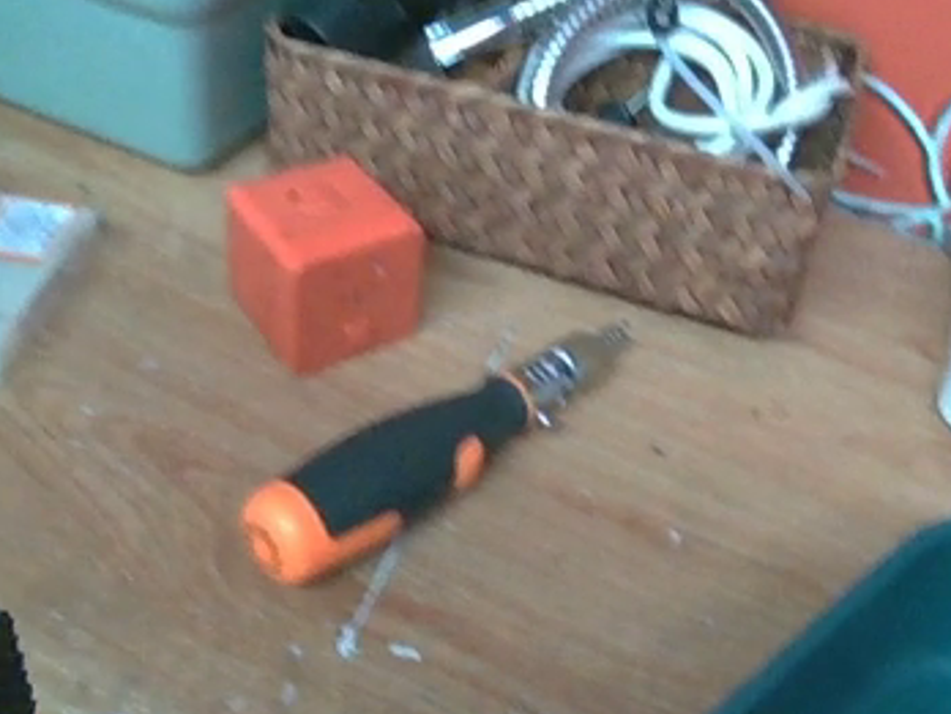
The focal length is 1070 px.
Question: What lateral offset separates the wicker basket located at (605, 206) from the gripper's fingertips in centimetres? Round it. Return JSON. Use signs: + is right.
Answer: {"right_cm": 3}

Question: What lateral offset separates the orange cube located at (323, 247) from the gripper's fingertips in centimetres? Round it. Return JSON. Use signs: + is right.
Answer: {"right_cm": -8}

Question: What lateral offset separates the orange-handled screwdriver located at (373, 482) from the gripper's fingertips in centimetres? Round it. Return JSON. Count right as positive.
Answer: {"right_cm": -5}

